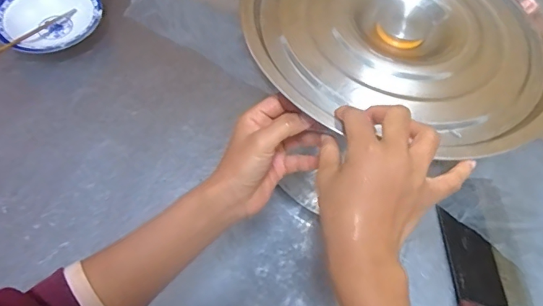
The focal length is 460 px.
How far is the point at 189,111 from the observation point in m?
0.736

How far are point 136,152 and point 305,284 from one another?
316 mm

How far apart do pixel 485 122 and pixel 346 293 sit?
0.203 m

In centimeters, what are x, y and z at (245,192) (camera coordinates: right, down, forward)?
(-2.2, 3.4, 40.0)

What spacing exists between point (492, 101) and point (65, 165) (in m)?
0.583

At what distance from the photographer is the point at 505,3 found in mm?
481

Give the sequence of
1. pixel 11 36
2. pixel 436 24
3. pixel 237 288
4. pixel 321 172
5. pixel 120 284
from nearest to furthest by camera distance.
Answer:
pixel 321 172
pixel 120 284
pixel 436 24
pixel 237 288
pixel 11 36

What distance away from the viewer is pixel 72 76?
75.0cm

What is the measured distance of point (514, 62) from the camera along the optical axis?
43.0cm

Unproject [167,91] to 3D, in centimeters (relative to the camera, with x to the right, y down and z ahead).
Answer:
(-17.2, -10.2, 75.3)

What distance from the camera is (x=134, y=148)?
701mm

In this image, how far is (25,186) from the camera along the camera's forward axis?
2.179 feet

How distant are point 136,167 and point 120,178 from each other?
26 mm

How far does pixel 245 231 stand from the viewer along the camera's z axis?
661mm

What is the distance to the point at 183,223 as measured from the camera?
402mm

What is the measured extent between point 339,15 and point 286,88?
0.109 metres

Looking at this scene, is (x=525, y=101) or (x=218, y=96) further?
(x=218, y=96)

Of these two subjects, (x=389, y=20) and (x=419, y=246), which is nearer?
(x=389, y=20)

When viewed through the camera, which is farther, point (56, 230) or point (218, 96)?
point (218, 96)

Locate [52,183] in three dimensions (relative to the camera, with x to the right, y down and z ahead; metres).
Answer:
(-0.320, 0.044, 0.672)

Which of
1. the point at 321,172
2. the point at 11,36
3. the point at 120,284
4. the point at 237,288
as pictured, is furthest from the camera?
the point at 11,36

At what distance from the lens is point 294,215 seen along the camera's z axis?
26.24 inches

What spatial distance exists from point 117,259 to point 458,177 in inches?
11.33
